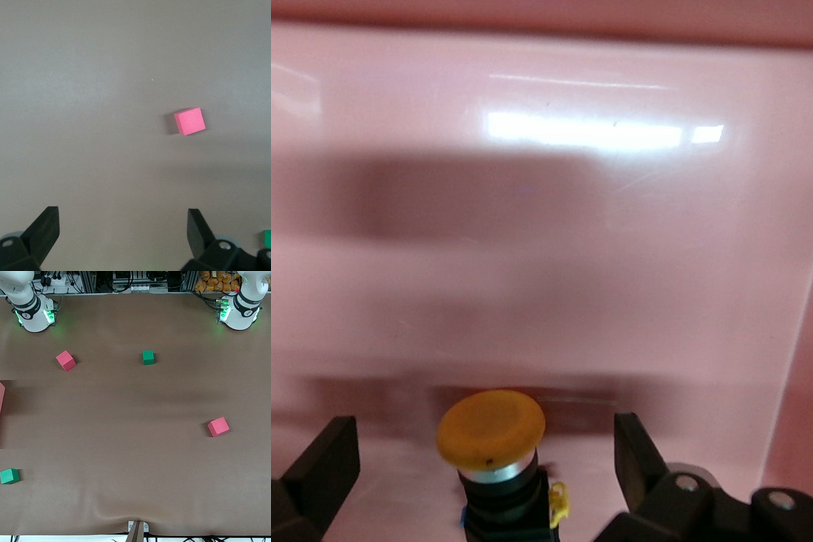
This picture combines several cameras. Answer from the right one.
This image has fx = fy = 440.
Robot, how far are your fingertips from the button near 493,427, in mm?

~6 mm

